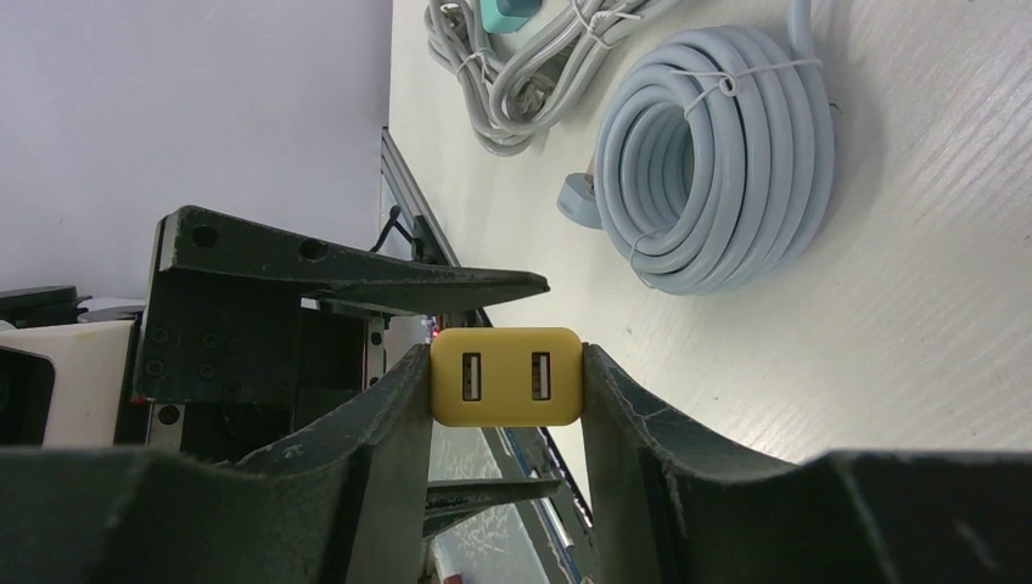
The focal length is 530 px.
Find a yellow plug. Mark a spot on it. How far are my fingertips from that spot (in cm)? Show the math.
Where the fingertips would meet: at (507, 353), depth ≈ 15.0 cm
Yellow plug: at (506, 374), depth ≈ 13.6 cm
Forward = object depth − fingertip depth = 13.6 − 15.0 = -1.4 cm
Right of the fingertips ≈ 0.0 cm
Down from the fingertips ≈ 0.4 cm
Total distance = √(forward² + right² + down²) = √((-1.4)² + 0.0² + 0.4²) = 1.5 cm
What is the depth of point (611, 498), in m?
0.104
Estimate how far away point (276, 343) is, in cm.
18.4
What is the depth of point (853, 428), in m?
0.194
